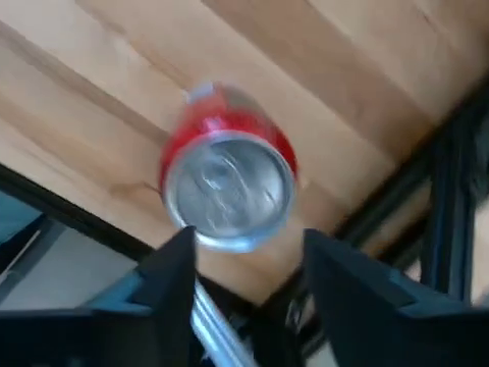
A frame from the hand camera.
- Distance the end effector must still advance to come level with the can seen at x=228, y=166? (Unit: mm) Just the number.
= 35
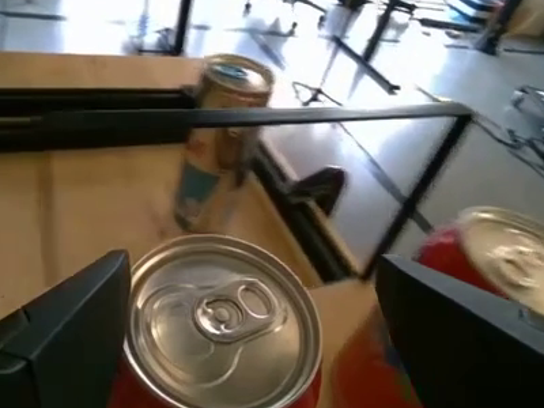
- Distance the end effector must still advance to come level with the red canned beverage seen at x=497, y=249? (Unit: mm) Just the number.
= 46
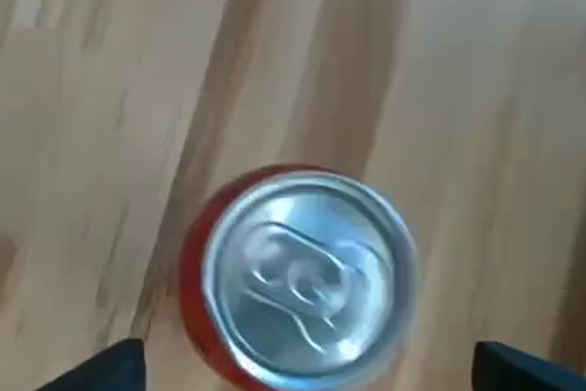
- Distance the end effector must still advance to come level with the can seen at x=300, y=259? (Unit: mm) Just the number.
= 28
